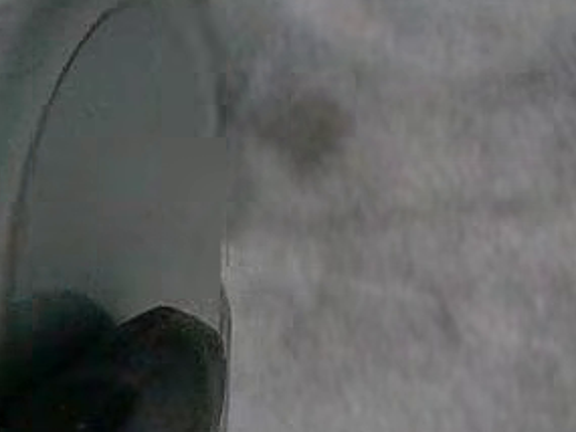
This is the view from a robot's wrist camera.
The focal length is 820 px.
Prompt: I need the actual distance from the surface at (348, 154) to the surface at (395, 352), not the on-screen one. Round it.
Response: 4 in.

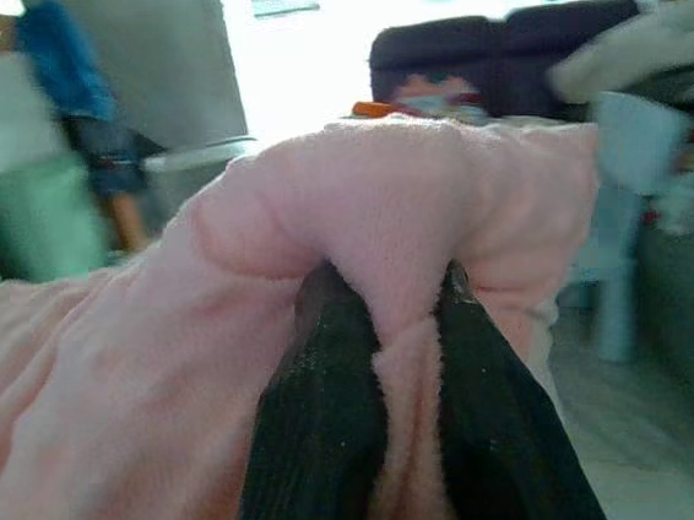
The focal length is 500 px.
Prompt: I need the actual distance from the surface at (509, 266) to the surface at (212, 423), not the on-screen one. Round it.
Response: 3 in.

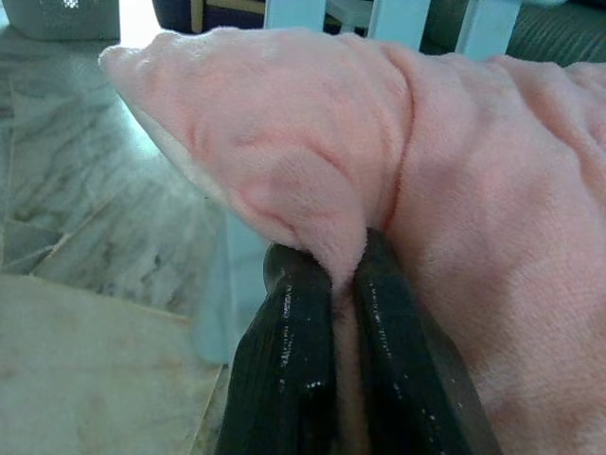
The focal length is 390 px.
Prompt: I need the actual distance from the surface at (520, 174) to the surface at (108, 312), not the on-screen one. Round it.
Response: 24 in.

